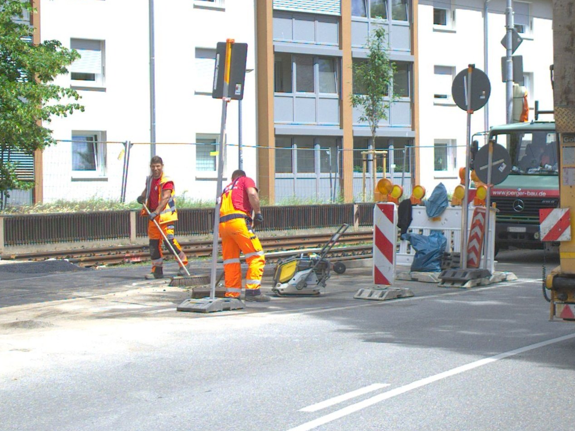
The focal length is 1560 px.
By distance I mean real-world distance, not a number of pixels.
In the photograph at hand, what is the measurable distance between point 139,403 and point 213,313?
6.31 meters

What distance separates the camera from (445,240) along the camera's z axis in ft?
74.1

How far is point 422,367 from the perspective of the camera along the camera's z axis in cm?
1260

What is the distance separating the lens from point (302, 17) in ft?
163

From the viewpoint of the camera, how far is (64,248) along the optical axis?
1201 inches

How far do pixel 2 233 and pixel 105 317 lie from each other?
13.6 metres

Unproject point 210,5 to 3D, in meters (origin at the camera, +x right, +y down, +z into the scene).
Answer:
(-2.35, -6.35, 47.42)

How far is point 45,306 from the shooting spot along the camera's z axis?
17.2m

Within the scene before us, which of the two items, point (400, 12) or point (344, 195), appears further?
point (400, 12)

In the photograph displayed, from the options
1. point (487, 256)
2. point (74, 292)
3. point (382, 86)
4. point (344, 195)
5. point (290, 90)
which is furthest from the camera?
point (290, 90)

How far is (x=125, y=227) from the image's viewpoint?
32217 millimetres

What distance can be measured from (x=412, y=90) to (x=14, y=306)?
29431 mm

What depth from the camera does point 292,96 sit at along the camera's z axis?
162 ft

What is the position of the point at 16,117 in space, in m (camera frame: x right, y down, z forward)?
(-5.36, -1.93, 30.77)

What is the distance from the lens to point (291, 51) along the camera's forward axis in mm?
51653

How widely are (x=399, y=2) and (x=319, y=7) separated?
4.03m

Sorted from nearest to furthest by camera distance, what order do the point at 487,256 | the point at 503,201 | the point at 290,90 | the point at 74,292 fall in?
the point at 74,292 < the point at 487,256 < the point at 503,201 < the point at 290,90

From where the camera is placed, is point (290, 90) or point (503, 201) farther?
point (290, 90)

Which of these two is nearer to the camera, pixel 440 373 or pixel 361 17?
pixel 440 373

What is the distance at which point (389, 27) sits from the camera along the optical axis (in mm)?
52565

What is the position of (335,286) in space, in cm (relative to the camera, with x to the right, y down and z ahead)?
(60, 88, 1944)

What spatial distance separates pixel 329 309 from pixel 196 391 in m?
6.58

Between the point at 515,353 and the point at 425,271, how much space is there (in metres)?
8.64
